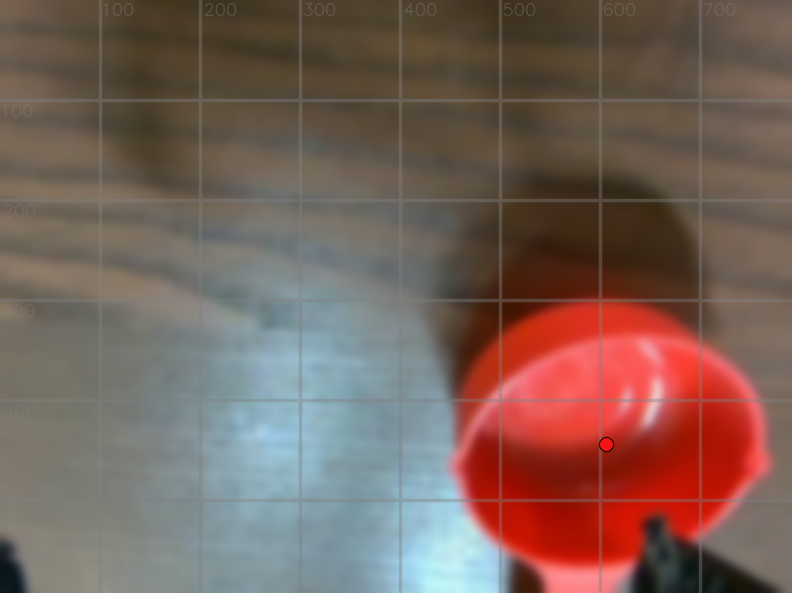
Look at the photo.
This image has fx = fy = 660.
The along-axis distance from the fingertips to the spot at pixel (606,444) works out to seven centimetres.
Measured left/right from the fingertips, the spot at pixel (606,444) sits seven centimetres right.
